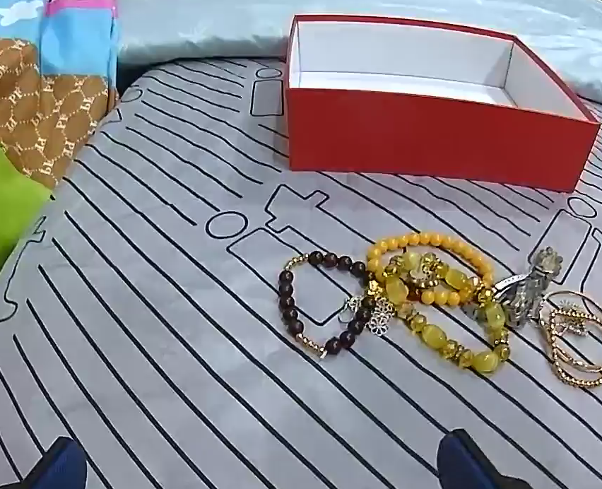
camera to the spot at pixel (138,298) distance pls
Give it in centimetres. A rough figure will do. 23 cm
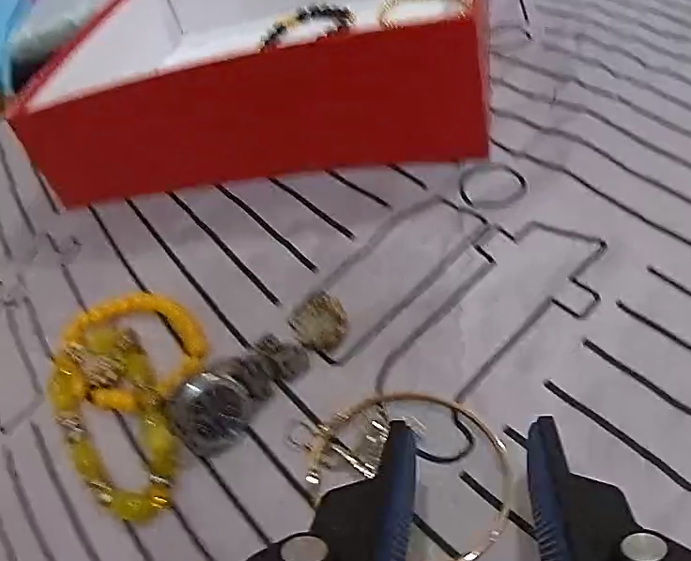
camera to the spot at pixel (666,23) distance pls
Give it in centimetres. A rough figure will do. 26 cm
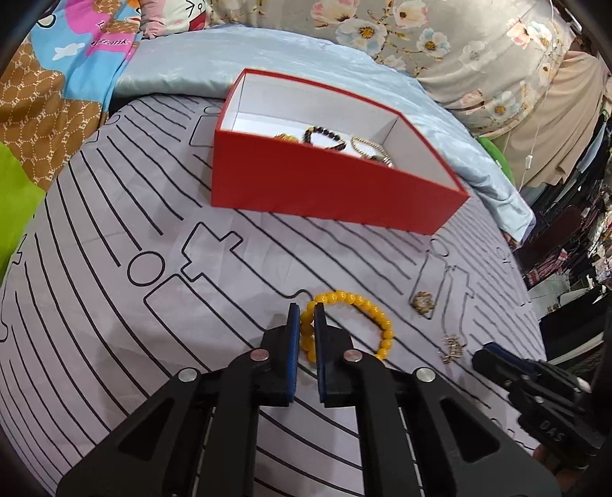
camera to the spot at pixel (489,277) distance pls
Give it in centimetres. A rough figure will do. 24 cm
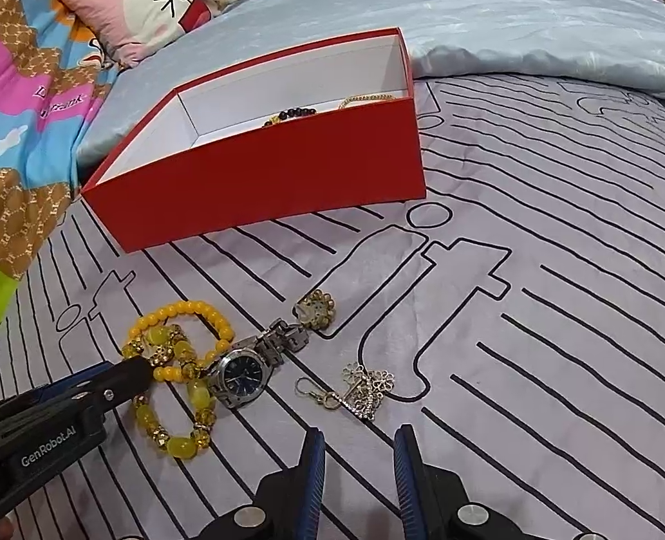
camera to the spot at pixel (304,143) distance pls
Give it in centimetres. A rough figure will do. 21 cm
